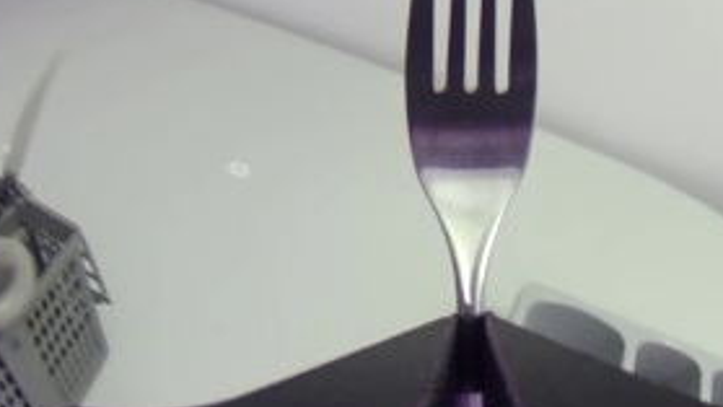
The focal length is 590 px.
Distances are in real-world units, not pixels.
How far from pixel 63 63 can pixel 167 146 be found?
21.0 centimetres

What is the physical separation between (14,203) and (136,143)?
237 mm

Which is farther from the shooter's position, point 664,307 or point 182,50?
point 182,50

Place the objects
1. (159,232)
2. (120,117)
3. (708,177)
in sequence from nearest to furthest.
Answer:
(159,232), (120,117), (708,177)

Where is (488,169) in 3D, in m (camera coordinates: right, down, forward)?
(0.023, -0.006, 0.106)

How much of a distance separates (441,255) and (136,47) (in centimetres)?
44.7

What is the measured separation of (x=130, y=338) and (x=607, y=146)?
568 millimetres

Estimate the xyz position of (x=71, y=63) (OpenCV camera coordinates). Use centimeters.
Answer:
(-34.7, -15.5, 62.0)

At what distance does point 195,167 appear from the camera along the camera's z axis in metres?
0.529

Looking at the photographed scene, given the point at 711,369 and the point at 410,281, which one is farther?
the point at 410,281

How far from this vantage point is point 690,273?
20.54 inches

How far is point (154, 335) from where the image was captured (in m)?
0.395

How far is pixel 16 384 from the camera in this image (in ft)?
0.891

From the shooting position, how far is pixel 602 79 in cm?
62.6

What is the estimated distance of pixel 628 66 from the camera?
60.4cm

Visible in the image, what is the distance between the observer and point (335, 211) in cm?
51.7

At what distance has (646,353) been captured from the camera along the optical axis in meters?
0.377

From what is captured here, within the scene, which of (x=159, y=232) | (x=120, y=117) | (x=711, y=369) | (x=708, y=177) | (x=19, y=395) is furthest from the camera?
(x=708, y=177)

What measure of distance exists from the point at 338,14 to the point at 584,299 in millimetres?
461

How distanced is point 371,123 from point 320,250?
0.193 meters

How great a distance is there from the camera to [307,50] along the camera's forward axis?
0.717 meters

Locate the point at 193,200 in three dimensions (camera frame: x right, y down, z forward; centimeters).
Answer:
(-14.7, -0.1, 49.7)

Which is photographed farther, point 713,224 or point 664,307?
point 713,224
